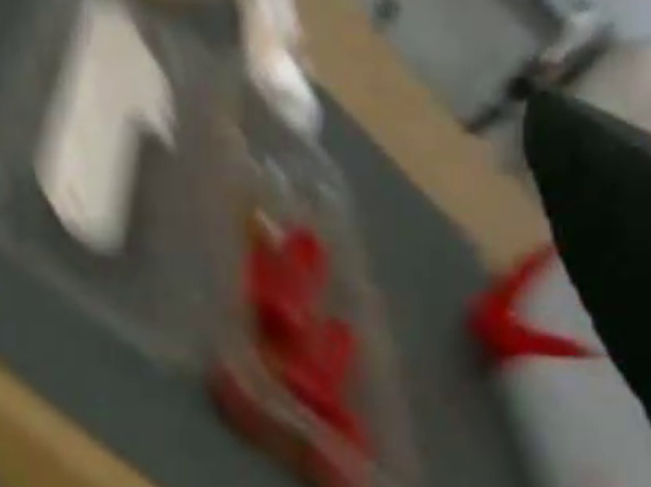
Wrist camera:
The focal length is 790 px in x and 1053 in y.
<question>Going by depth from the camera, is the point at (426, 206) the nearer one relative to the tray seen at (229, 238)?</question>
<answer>No</answer>
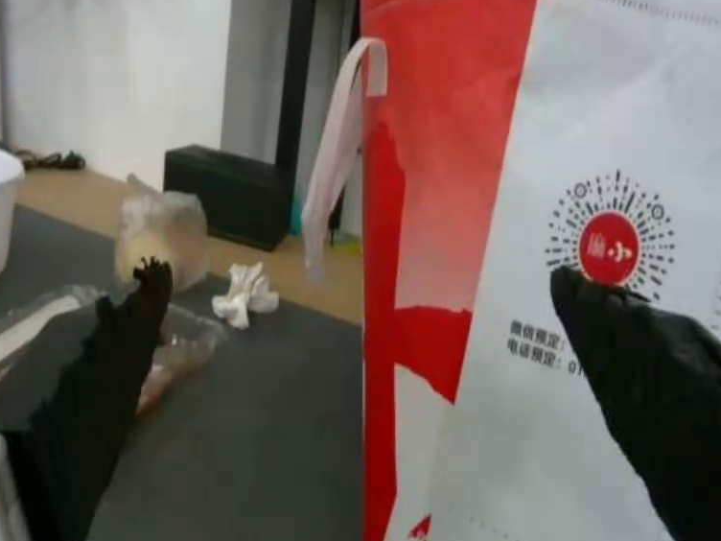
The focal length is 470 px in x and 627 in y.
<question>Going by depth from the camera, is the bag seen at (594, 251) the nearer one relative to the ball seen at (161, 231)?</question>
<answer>Yes</answer>
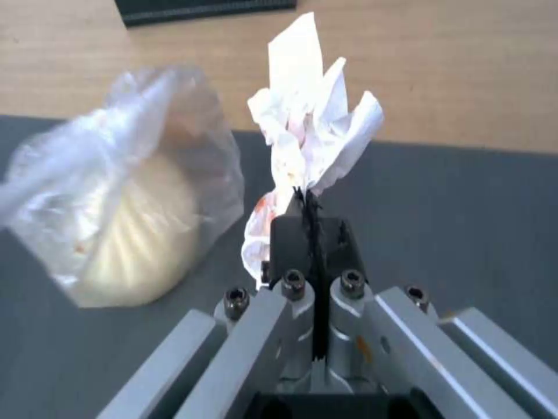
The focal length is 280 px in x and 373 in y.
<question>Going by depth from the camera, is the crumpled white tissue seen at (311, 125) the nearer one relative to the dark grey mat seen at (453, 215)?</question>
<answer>Yes</answer>
